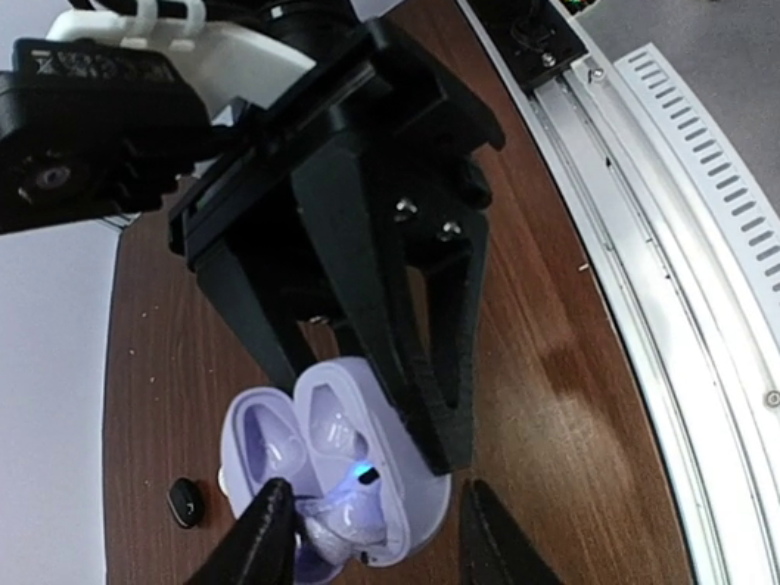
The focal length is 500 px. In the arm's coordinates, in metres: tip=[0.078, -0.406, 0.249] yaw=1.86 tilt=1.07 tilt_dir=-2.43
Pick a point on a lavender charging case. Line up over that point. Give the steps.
Lavender charging case: at (305, 438)
Going straight down, the gripper lands at: (377, 503)
Gap right in the picture ≈ -0.018 m
Gap up in the picture ≈ 0.015 m
Picture right, in the arm's axes = (cos(yaw), sin(yaw)) = (cos(1.86), sin(1.86)) = (-0.285, 0.958)
Picture up, in the arm's axes = (-sin(yaw), cos(yaw)) = (-0.958, -0.285)
Move = gap right × picture right + gap up × picture up = -0.018 × (-0.285, 0.958) + 0.015 × (-0.958, -0.285) = (-0.009, -0.022) m
Goal = tip + move = (0.078, -0.406) + (-0.009, -0.022) = (0.069, -0.428) m
Length of the move = √((-0.009)² + (-0.022)²) = 0.024 m
Already lined up (within 0.02 m)? 0.024 ≥ 0.02, so no
